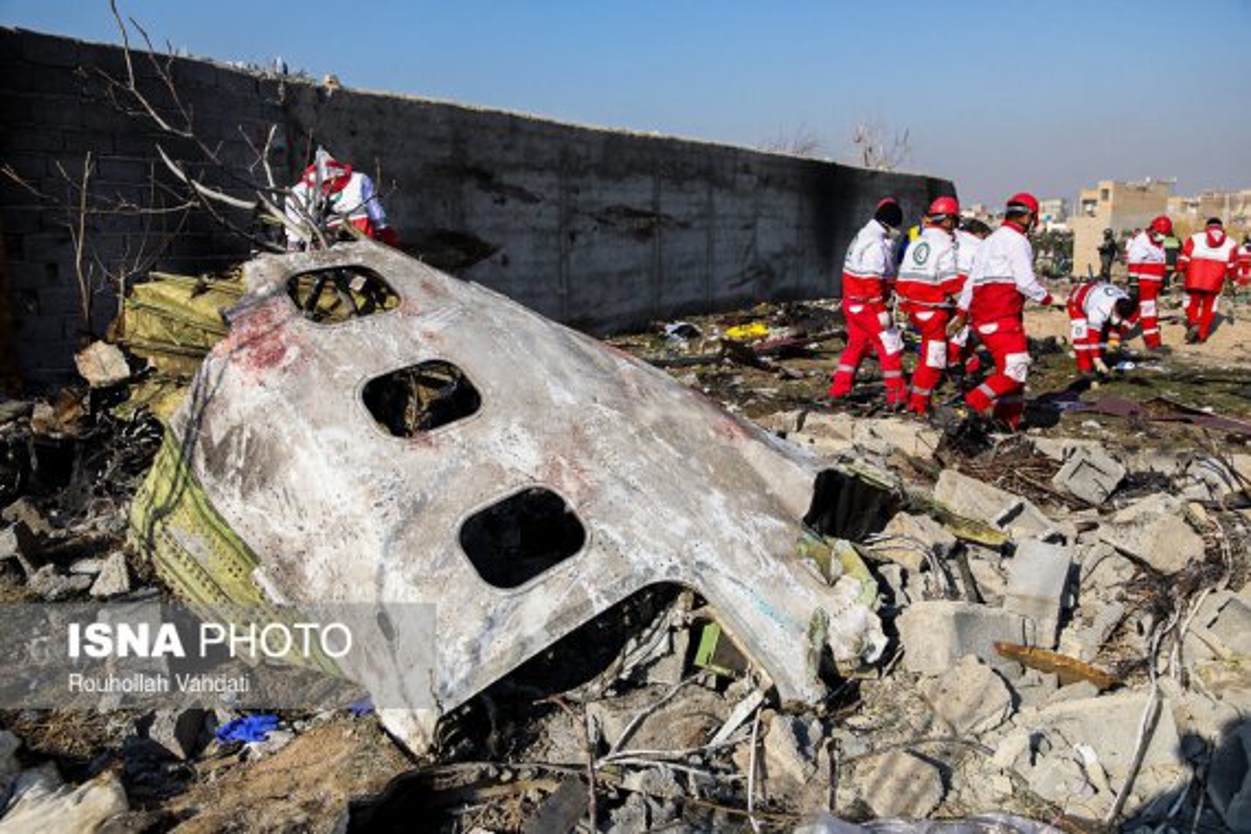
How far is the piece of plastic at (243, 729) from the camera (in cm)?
292.6
